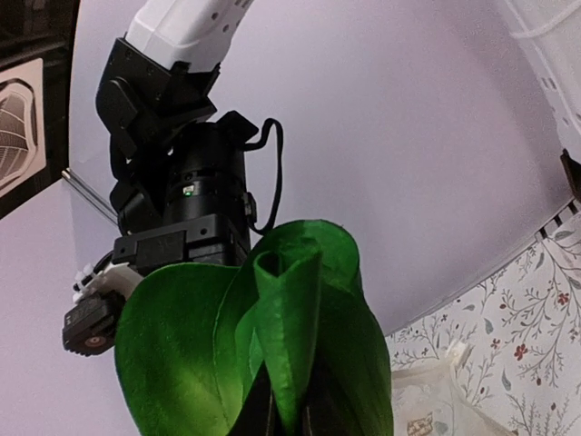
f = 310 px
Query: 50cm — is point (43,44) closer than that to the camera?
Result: no
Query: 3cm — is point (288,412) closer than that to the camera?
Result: no
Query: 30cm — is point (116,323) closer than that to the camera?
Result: yes
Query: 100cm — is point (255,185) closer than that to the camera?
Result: yes
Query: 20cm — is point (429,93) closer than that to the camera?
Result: no
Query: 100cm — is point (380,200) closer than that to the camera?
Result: yes
